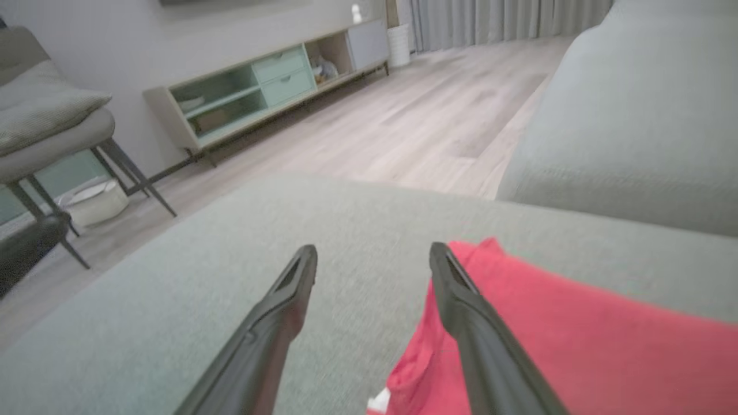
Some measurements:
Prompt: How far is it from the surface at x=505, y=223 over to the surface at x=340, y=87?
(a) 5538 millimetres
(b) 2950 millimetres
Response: b

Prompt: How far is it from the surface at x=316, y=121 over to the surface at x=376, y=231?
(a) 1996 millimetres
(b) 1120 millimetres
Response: a

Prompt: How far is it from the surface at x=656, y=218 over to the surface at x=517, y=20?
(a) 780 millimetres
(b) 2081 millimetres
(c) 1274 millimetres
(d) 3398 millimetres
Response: d

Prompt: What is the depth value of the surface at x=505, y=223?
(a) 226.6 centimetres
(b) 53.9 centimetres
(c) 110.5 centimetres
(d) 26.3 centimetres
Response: d

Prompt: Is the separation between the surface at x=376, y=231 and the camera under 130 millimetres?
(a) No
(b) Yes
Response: a

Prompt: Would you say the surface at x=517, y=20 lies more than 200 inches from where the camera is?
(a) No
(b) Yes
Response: a

